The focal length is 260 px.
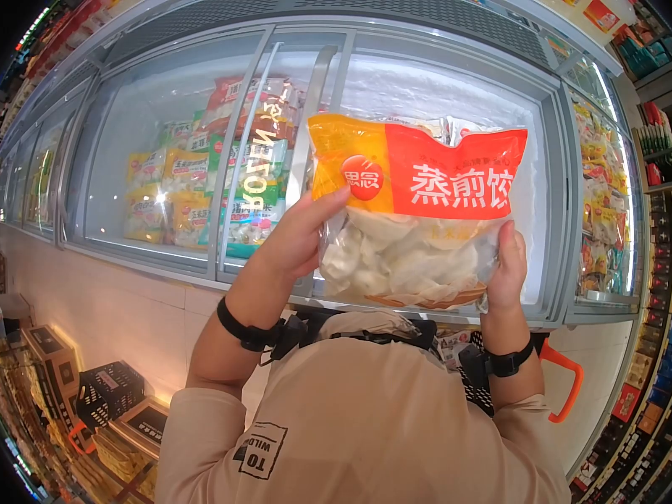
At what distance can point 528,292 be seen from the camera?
0.565 meters

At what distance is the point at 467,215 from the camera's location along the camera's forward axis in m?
0.207

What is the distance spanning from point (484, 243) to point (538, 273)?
485 mm

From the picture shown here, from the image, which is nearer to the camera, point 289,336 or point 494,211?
point 494,211

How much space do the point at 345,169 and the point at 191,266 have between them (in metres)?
0.446

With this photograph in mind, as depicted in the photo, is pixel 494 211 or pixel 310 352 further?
pixel 310 352

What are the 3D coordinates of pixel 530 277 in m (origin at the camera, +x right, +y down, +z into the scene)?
(0.540, 0.068, 0.574)

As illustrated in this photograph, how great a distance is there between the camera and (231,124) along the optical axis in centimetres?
46.9

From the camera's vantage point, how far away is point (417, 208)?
0.217 meters

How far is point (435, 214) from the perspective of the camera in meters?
0.212

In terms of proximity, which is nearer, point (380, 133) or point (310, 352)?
point (380, 133)

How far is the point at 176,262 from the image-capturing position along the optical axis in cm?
52.3

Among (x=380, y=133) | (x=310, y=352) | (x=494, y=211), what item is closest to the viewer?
(x=494, y=211)

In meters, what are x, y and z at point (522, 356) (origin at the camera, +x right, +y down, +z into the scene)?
(0.248, 0.139, 0.259)

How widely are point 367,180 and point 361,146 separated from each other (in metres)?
0.034

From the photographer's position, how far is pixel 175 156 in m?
0.729

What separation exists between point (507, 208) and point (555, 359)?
74.9cm

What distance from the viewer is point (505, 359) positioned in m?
0.270

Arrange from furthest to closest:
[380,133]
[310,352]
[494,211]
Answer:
[310,352] → [380,133] → [494,211]

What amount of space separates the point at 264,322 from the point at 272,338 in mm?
37

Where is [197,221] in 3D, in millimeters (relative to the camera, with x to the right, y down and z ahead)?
(-505, -114, 845)

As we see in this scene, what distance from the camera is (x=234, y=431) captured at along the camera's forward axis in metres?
0.212

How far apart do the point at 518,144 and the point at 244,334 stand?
377mm
